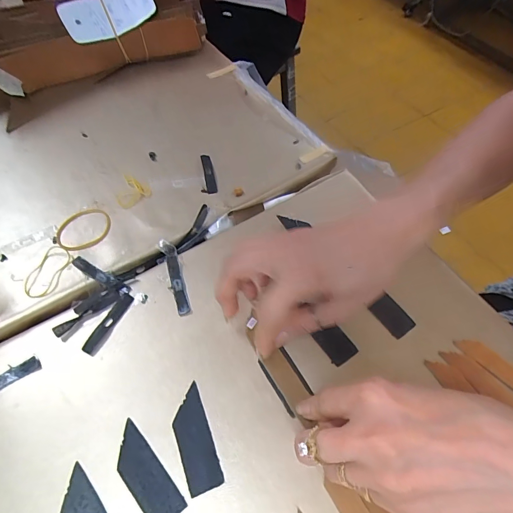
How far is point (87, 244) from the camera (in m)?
0.327
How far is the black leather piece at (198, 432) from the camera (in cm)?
24.4
